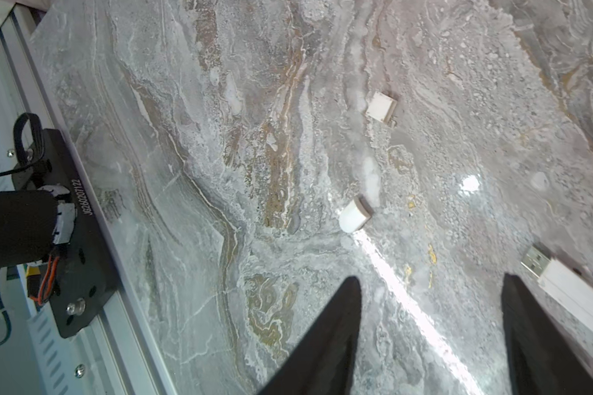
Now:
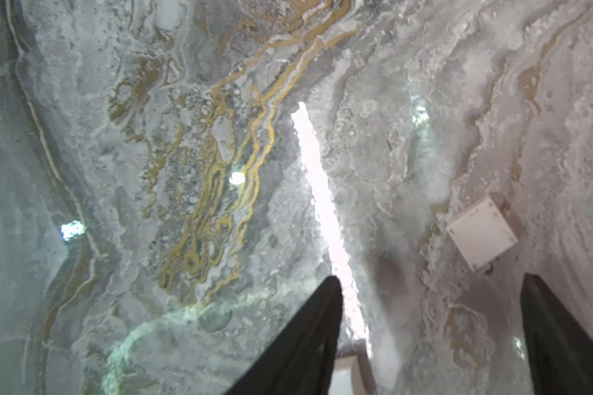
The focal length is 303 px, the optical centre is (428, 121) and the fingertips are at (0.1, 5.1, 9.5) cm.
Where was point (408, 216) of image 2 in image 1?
[355, 124]
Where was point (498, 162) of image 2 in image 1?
[379, 79]
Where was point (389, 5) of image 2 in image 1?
[315, 49]
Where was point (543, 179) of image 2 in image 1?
[398, 73]
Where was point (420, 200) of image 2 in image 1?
[356, 113]
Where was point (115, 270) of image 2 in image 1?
[245, 232]
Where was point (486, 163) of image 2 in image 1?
[374, 82]
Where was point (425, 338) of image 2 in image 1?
[383, 171]
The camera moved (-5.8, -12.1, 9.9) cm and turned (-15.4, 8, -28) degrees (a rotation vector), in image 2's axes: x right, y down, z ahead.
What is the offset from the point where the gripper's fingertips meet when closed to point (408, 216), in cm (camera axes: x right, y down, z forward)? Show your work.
In image 1: (355, 124)
Lens distortion: small
Corrected for the turn = (355, 124) rotated by (15.4, -8, 28) degrees = (334, -7)
Shift in y = -7 − 216 = -223 px
Pixels from centre = -7 − 121 = -128 px
Depth = (focal length × move down − pixels from centre × move ahead) ÷ shift = (303 × (-12.1) − (-128) × 9.9) ÷ (-223) = (-3666.3 − (-1267.2)) ÷ (-223) = -2399.1 ÷ (-223) = 10.8 cm
Right of the camera ≈ -0.7 cm
Down from the camera ≈ 3.2 cm
From the fingertips = (right, down, depth) − fingertips = (-0.7, 3.2, 10.8) − (0.1, 5.1, 9.5) = (-0.8, -1.9, 1.3) cm
Is that point where the fingertips would close? no
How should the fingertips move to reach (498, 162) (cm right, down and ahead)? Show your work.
In image 1: (379, 79)
Lens distortion: small
Corrected for the turn = (379, 79) rotated by (15.4, -8, 28) degrees = (379, -41)
Shift in y = -41 − 162 = -203 px
Pixels from centre = -41 − 121 = -162 px
Depth = (focal length × move down − pixels from centre × move ahead) ÷ shift = (303 × (-12.1) − (-162) × 9.9) ÷ (-203) = (-3666.3 − (-1603.8)) ÷ (-203) = -2062.5 ÷ (-203) = 10.2 cm
Right of the camera = (x − centre x) × depth ÷ focal length = (498 − 428) × 10.2 ÷ 303 = 2.4 cm
Down from the camera = (y − centre y) × depth ÷ focal length = (162 − 121) × 10.2 ÷ 303 = 1.4 cm
From the fingertips = (right, down, depth) − fingertips = (2.4, 1.4, 10.2) − (0.1, 5.1, 9.5) = (2.3, -3.7, 0.7) cm
Is that point where the fingertips would close? no
